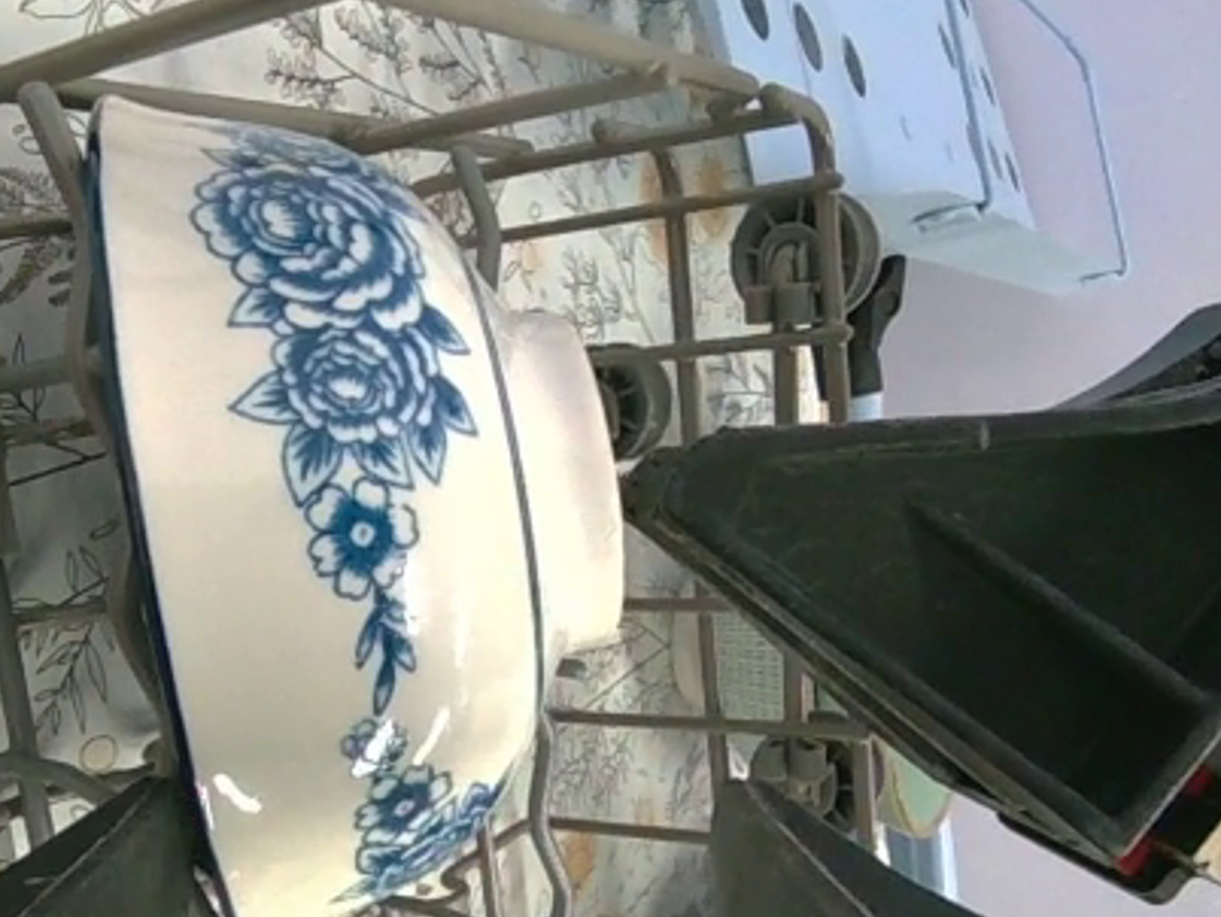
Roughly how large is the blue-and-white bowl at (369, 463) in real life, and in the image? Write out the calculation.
True size ≈ 8.7 cm
Opposite edges: (303, 137), (445, 861)
Size in pixels = √((445 - 303)² + (861 - 137)²) = 738 px
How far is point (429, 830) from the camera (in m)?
0.15
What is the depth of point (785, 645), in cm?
20.3
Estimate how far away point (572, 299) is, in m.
0.37
